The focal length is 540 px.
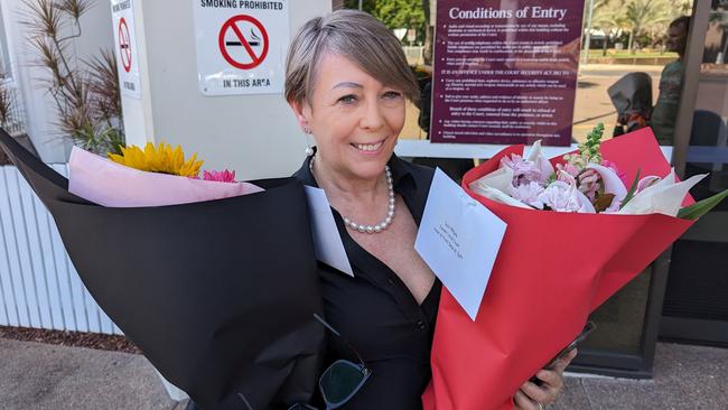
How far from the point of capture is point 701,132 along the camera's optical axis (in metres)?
3.51

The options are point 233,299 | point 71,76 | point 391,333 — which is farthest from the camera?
point 71,76

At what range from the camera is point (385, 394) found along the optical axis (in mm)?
1397

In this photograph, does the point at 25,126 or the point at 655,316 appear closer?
the point at 655,316

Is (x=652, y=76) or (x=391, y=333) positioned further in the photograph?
(x=652, y=76)

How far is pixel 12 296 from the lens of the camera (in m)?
4.18

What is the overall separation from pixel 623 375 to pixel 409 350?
279cm

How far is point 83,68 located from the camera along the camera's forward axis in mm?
4703

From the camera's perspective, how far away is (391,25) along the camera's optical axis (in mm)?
3457

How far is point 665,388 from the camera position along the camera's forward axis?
3.47m

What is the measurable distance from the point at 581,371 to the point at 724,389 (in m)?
0.84

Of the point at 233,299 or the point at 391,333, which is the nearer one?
the point at 233,299

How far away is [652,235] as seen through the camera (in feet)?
3.25

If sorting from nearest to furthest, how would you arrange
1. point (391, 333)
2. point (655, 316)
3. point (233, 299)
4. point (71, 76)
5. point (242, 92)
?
point (233, 299) → point (391, 333) → point (242, 92) → point (655, 316) → point (71, 76)

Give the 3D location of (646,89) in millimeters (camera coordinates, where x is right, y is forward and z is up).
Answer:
(1718, 3295, 704)

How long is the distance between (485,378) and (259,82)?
7.40ft

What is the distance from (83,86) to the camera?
4.46 meters

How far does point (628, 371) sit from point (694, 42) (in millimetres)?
2086

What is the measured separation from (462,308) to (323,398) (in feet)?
1.17

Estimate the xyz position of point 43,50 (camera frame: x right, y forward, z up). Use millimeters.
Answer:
(-2605, 4402, 1250)

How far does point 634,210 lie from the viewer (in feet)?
3.08

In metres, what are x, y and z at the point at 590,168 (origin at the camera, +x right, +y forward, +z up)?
(0.46, 1.09, 0.07)

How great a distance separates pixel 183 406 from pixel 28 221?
1.83 metres
